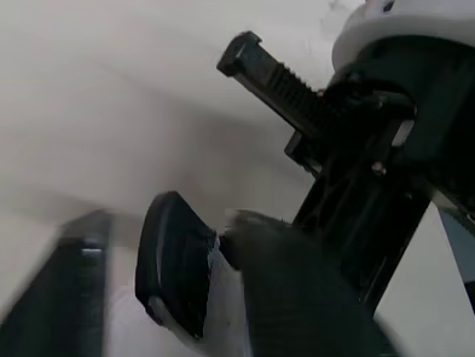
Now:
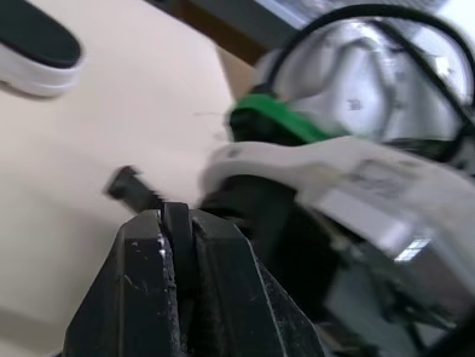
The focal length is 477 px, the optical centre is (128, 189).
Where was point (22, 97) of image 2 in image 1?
out of view
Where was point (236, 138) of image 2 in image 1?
out of view
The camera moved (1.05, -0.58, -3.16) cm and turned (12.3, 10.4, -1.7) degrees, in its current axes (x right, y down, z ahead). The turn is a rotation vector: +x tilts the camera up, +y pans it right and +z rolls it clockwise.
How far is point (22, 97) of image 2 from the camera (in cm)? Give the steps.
In image 1: out of view, so can't triangulate
Depth ≈ 30.7 cm
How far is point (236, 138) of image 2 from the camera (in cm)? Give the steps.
In image 1: out of view, so can't triangulate
Depth ≈ 20.8 cm
